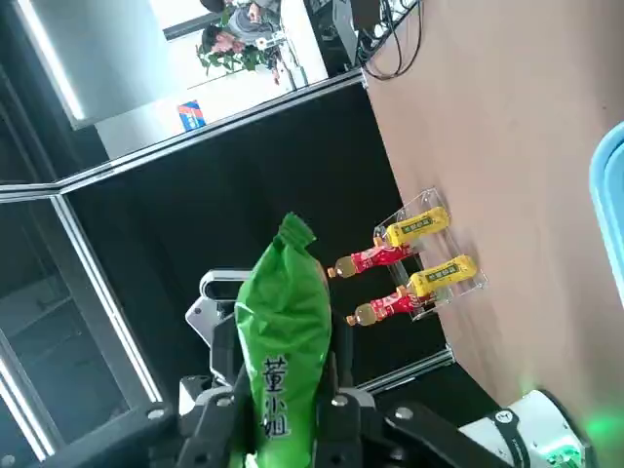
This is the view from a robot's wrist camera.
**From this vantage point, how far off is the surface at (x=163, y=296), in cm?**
139.2 centimetres.

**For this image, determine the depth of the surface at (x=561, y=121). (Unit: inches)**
21.8 inches.

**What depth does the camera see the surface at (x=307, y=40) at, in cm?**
209.8 centimetres.

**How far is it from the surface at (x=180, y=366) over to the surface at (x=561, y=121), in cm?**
141.6 centimetres.

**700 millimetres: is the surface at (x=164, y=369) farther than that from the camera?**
Yes.

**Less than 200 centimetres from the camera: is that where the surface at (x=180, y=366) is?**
Yes.

